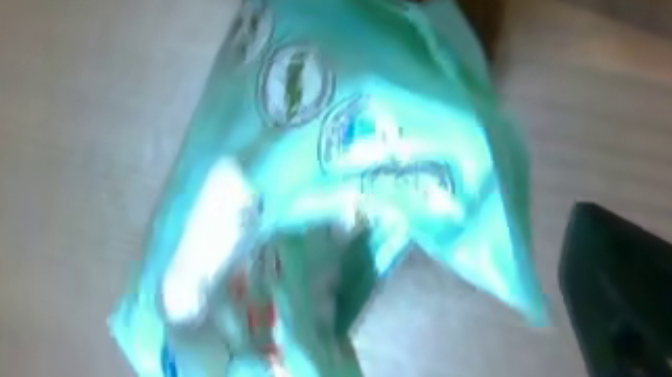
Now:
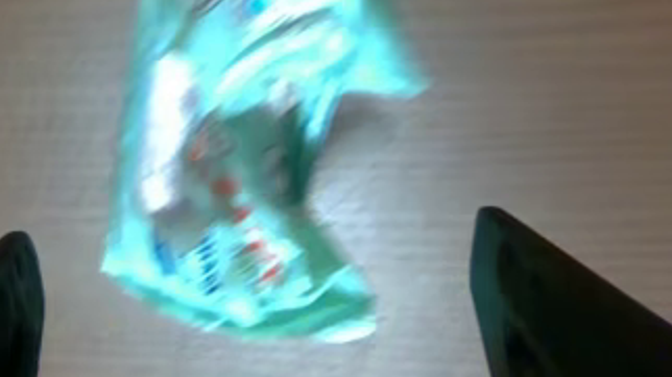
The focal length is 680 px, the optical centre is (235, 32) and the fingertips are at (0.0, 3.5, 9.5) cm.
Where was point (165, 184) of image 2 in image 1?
[192, 289]
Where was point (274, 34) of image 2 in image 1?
[368, 174]
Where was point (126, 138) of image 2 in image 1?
[162, 223]
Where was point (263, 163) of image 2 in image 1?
[313, 285]
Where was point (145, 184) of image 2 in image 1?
[170, 285]
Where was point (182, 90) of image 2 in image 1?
[239, 207]
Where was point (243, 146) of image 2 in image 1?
[293, 269]
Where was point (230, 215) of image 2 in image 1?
[258, 353]
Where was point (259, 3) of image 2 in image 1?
[359, 128]
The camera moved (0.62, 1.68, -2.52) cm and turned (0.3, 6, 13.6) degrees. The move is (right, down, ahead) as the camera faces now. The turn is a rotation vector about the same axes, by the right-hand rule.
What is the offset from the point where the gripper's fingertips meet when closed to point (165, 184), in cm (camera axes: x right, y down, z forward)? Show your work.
Same point in image 1: (192, 289)
Lens distortion: small
Corrected for the turn = (192, 289) rotated by (-0.3, -6, -13.6) degrees = (183, 306)
Shift in y = 306 - 184 = 122 px
Pixels from centre = 306 - 32 = 274 px
Depth = (focal length * move down - pixels from centre * move ahead) / shift = (680 * 1.68 - 274 * (-2.52)) / 122 = (1142.4 - (-690.48)) / 122 = 1832.88 / 122 = 15.0 cm
Right of the camera = (x - centre x) * depth / focal length = (165 - 235) * 15.0 / 680 = -1.5 cm
Down from the camera = (y - centre y) * depth / focal length = (184 - 32) * 15.0 / 680 = 3.4 cm
From the fingertips = (right, down, depth) - fingertips = (-1.5, 3.4, 15.0) - (0.0, 3.5, 9.5) = (-1.5, -0.1, 5.5) cm
Would closing now pinch that exact spot? no
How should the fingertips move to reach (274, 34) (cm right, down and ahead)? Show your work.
Same point in image 1: (368, 174)
Lens distortion: small
Corrected for the turn = (368, 174) rotated by (-0.3, -6, -13.6) degrees = (325, 149)
Shift in y = 149 - 34 = 115 px
Pixels from centre = 149 - 32 = 117 px
Depth = (focal length * move down - pixels from centre * move ahead) / shift = (680 * 1.68 - 117 * (-2.52)) / 115 = (1142.4 - (-294.84)) / 115 = 1437.24 / 115 = 12.5 cm
Right of the camera = (x - centre x) * depth / focal length = (274 - 235) * 12.5 / 680 = 0.7 cm
Down from the camera = (y - centre y) * depth / focal length = (34 - 32) * 12.5 / 680 = 0.0 cm
From the fingertips = (right, down, depth) - fingertips = (0.7, 0.0, 12.5) - (0.0, 3.5, 9.5) = (0.7, -3.5, 3.0) cm
Would closing now pinch that exact spot? no
